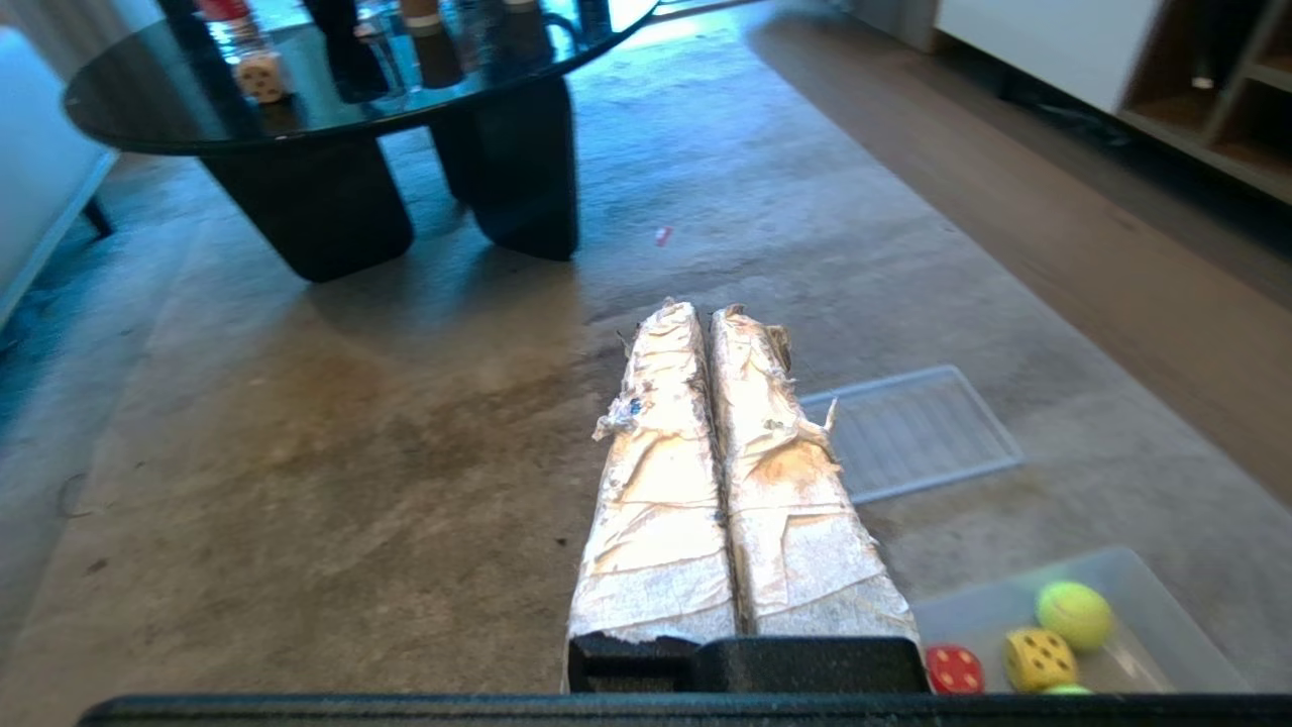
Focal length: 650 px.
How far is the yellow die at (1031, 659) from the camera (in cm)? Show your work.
Actual size ≈ 6.3 cm
Endpoints: (1006, 664), (1073, 653)
Size in the image = √((1073 − 1006)² + (664 − 653)²) = 68 px
Distance = focal length × actual size ÷ size in the image = 650 × 6.3 ÷ 68 = 60.2 cm
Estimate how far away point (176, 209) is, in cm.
162.2
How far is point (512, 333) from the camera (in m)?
1.142
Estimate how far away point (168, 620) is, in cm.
81.8
